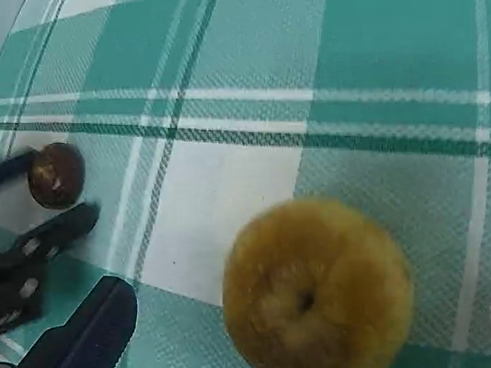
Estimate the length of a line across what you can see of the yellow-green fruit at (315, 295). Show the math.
Real span ≈ 6.1 cm
Endpoints: (223, 295), (413, 295)
Apparent span = 413 − 223 = 190 px
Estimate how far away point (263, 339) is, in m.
0.13
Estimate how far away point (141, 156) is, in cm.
22.8
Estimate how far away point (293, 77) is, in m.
0.21
